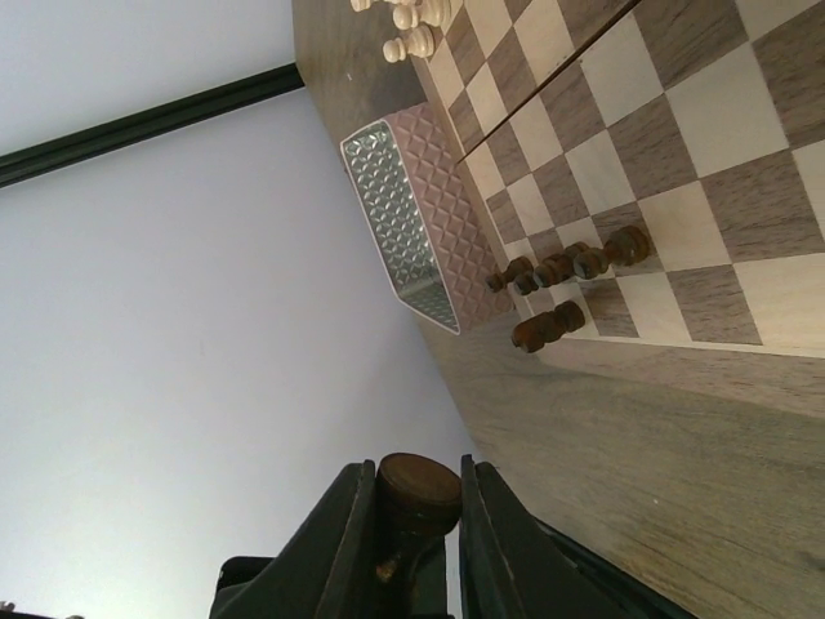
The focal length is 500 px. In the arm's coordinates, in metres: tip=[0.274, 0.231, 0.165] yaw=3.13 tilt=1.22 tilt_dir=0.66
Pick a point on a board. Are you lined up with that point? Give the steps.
Board: at (679, 132)
Where the gripper would land, going straight down: (426, 487)
Offset right in the picture ≈ -0.066 m (as if seen from straight overhead; perspective puts the point's pixel right of the landing spot)
Offset up in the picture ≈ -0.013 m (as if seen from straight overhead; perspective puts the point's pixel above the landing spot)
Picture right, in the arm's axes = (cos(yaw), sin(yaw)) = (cos(3.13), sin(3.13)) = (-1.000, 0.012)
Picture up, in the arm's axes = (-sin(yaw), cos(yaw)) = (-0.012, -1.000)
Move = offset right × picture right + offset up × picture up = -0.066 × (-1.000, 0.012) + (-0.013) × (-0.012, -1.000) = (0.066, 0.012) m
Target = tip + move = (0.274, 0.231) + (0.066, 0.012) = (0.340, 0.243) m
Distance to move = √(0.066² + 0.012²) = 0.067 m
Lined up (within 0.02 m)? 0.067 ≥ 0.02, so no
